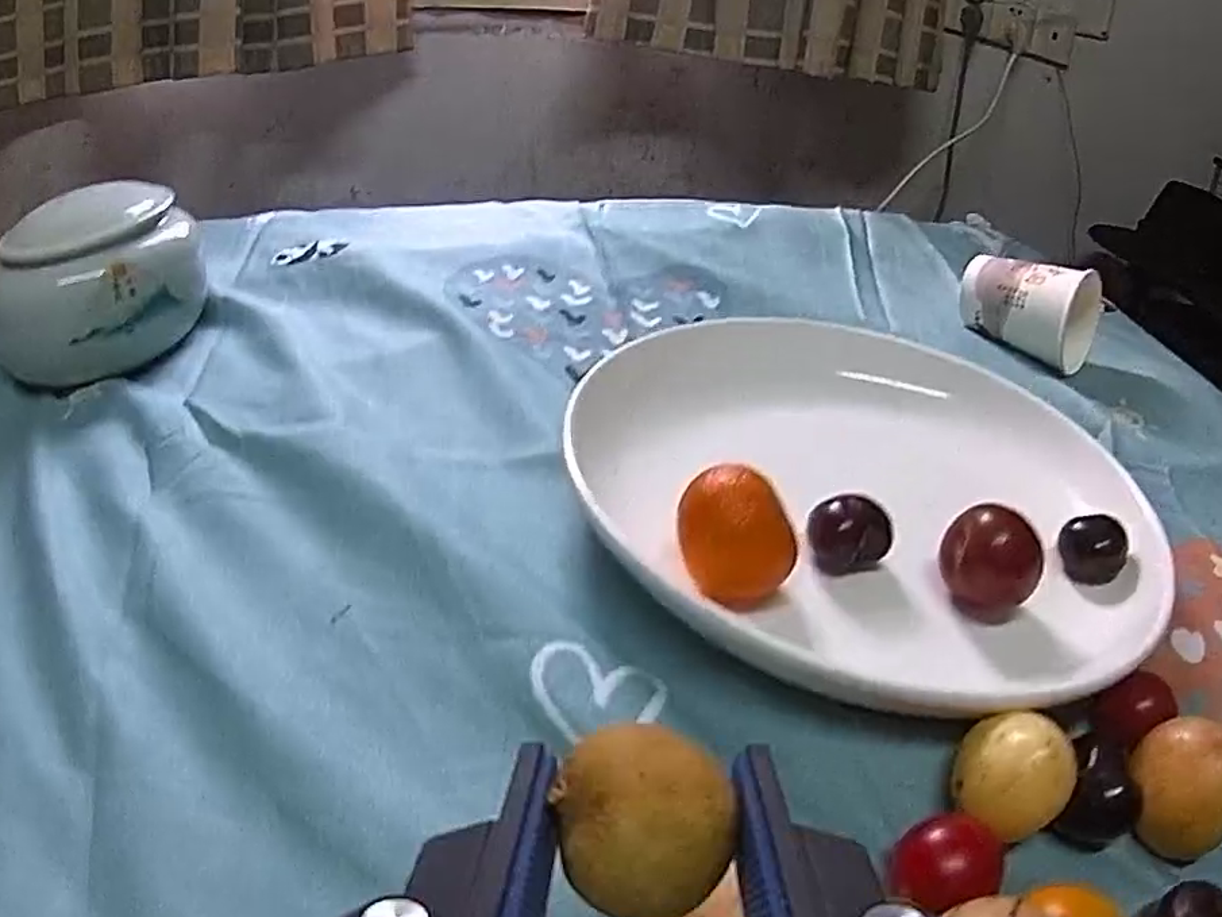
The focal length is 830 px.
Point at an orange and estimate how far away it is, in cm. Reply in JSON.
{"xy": [733, 530], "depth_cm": 26.3}
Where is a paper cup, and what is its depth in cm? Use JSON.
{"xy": [1041, 309], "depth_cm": 46.1}
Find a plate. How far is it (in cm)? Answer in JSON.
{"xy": [831, 407], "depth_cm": 40.2}
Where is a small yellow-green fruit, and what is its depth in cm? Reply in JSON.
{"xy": [643, 804], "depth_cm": 10.5}
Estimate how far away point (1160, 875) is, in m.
0.213
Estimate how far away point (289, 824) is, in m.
0.205
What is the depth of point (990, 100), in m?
1.042
